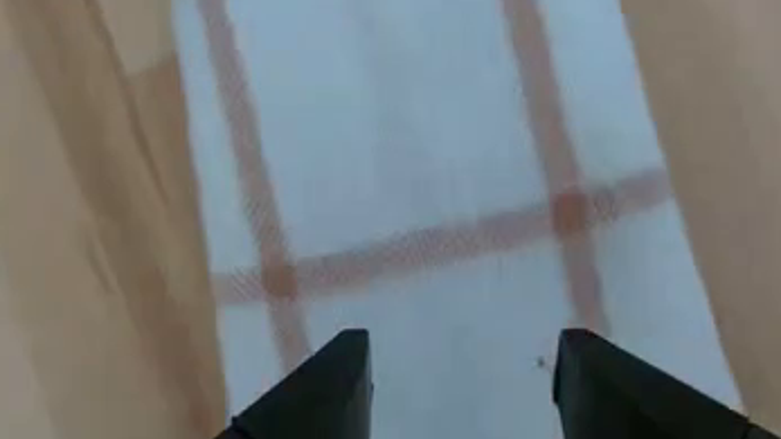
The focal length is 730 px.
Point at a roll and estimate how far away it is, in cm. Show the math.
Position in the image: (428, 284)
Opposite edges: (210, 264), (669, 195)
Size in the image = sqrt((669 - 210)**2 + (264 - 195)**2) = 464 px
Physical size ~ 9.8 cm
Depth = focal length * physical size / size in the image = 730 * 9.8 / 464 = 15.4 cm
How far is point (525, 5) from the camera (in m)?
0.152
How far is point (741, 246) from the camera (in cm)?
14.8
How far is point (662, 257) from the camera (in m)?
0.145
